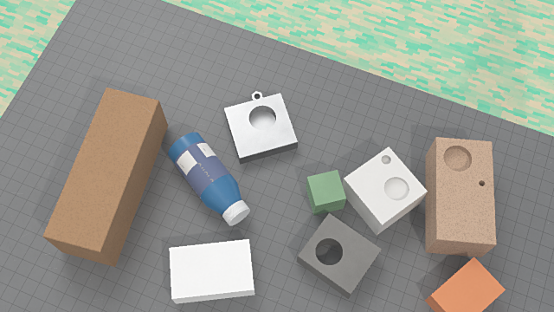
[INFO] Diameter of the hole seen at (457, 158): 3.2 cm
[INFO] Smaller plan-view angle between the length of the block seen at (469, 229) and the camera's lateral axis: 85 degrees
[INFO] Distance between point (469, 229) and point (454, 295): 7.4 cm
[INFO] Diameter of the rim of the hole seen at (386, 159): 1.2 cm
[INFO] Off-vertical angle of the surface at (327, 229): 90 degrees
